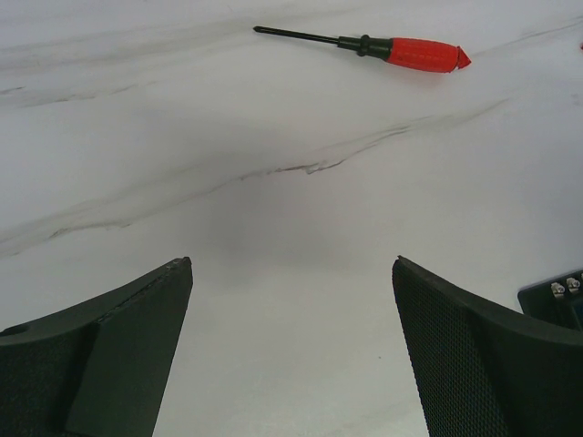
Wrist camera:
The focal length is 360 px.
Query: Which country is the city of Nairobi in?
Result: Kenya
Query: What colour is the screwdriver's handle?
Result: The handle is mostly red.
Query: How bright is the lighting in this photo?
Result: Fairly dim
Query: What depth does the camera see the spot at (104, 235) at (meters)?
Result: 0.232m
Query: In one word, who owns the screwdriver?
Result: Unknown; the photo can't show who owns it.
